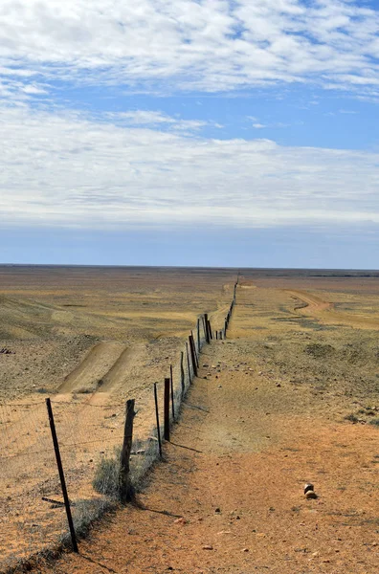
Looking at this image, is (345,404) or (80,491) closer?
(80,491)

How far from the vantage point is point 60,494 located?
10.8m

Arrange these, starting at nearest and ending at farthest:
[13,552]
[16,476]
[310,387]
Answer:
1. [13,552]
2. [16,476]
3. [310,387]

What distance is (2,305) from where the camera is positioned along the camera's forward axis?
42750 mm

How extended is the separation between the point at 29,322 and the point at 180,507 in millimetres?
29007

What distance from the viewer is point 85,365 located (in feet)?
89.1

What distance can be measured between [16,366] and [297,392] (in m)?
11.1

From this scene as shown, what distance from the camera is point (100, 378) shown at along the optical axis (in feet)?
81.1

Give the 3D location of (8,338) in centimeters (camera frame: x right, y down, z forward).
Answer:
(-906, 256, 3319)

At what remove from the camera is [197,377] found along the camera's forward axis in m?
23.4

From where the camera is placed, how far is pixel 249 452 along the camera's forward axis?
1504 centimetres

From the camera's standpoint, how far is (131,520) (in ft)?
32.7

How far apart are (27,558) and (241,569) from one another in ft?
8.66

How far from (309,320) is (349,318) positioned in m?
6.03

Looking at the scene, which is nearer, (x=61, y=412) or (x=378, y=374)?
(x=61, y=412)

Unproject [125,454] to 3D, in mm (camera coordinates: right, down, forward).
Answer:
(-1050, 2770, 10961)

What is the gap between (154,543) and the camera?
29.8 ft

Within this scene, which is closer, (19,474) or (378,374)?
(19,474)

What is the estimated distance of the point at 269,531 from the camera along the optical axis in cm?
995

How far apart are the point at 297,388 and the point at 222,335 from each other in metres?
14.4

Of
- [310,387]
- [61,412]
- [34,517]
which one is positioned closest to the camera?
[34,517]

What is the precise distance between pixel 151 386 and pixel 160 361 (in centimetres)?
485

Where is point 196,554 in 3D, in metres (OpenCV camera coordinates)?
(0.10, 3.55, 8.81)
